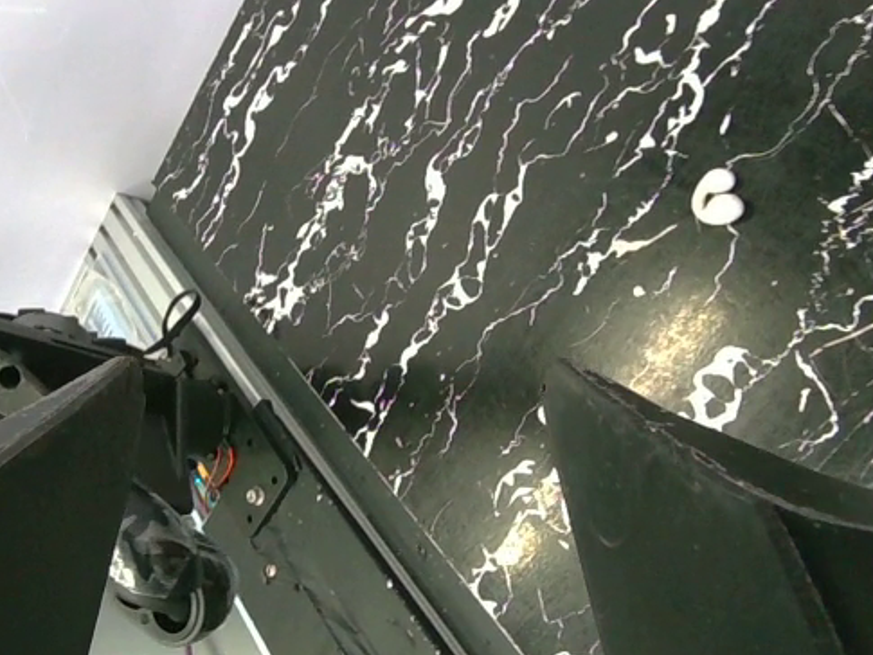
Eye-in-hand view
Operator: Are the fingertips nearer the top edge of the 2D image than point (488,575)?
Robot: Yep.
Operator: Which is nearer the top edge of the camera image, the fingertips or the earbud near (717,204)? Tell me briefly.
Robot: The earbud near (717,204) is nearer the top of the camera image than the fingertips.
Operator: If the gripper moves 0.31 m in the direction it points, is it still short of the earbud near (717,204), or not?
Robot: Nope.
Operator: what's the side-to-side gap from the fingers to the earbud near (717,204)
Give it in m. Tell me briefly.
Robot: It comes to 0.186 m to the right.
